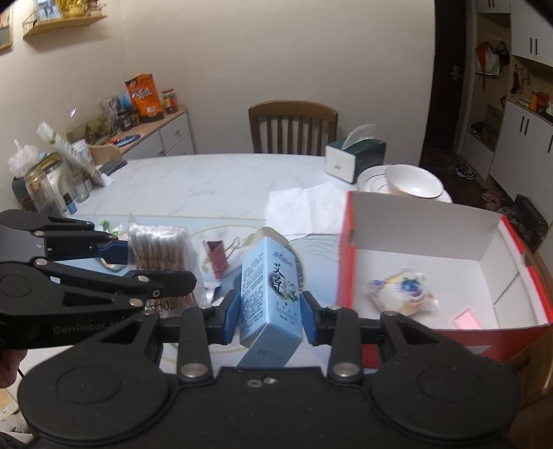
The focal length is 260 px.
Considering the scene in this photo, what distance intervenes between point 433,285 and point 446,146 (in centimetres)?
307.0

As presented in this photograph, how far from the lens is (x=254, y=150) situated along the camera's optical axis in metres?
1.344

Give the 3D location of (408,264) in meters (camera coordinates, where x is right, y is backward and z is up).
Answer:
(0.222, -0.374, -0.046)

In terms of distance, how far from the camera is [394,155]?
1248mm

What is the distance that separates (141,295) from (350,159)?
0.516 m

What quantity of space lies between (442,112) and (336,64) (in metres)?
2.138

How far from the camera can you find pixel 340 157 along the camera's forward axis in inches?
21.69

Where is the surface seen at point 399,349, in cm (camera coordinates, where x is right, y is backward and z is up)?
(3.8, -6.4, -3.3)

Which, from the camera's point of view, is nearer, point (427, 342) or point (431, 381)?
point (431, 381)

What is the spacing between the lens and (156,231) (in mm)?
163

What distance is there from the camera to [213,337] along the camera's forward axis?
0.095 m

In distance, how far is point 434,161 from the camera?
2285 mm

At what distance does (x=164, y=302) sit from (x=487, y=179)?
2899 mm

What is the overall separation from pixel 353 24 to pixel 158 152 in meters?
1.089

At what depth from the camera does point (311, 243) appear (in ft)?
1.409

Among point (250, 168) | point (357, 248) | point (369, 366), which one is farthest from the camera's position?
point (250, 168)

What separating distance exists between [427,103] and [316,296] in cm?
125.0

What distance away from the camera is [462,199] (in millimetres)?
1805

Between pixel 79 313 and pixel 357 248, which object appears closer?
pixel 79 313

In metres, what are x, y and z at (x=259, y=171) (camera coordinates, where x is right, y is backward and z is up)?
(-0.030, -0.635, 0.163)

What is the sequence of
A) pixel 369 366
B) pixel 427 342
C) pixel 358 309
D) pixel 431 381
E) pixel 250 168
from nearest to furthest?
1. pixel 431 381
2. pixel 427 342
3. pixel 369 366
4. pixel 358 309
5. pixel 250 168

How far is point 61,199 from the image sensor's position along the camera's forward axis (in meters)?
0.538
